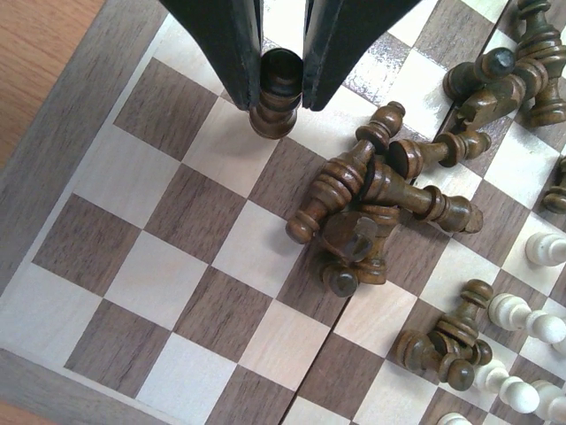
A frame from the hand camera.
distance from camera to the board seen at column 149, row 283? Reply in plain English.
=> Depth: 5.4 inches.
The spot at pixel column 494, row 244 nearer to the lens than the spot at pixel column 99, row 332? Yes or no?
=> No
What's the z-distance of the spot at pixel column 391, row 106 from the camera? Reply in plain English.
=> Somewhere near 5.5 inches.
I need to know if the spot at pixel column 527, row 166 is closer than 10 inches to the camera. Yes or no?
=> Yes
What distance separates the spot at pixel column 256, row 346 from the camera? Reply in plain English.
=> Roughly 5.6 inches.
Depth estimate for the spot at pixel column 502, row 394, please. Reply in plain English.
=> Roughly 5.5 inches from the viewpoint.
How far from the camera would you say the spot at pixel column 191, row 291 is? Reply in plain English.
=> Roughly 5.5 inches from the viewpoint.
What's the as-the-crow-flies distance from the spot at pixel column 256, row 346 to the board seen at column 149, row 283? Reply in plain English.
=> The distance is about 2.0 inches.
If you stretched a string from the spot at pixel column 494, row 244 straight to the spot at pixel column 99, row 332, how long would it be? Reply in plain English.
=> Around 6.8 inches, point to point.
